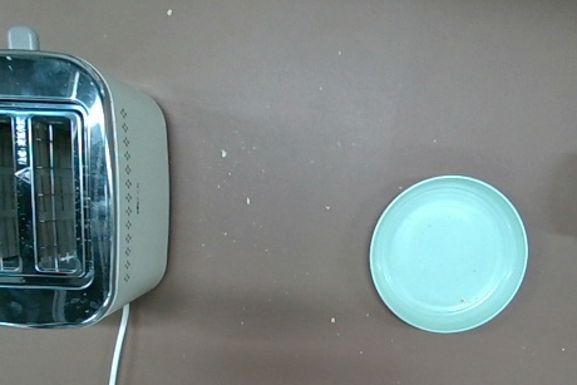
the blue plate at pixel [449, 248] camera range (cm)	61.6
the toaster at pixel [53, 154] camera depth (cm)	44.2
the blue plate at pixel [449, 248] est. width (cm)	19.6
